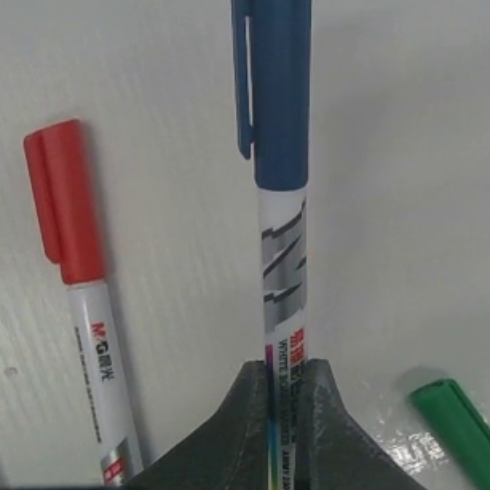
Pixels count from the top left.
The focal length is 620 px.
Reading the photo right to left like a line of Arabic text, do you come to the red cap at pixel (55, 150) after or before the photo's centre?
after
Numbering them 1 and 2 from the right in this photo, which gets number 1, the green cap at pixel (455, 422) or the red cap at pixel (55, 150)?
the green cap
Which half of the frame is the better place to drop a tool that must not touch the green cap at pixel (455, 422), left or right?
left
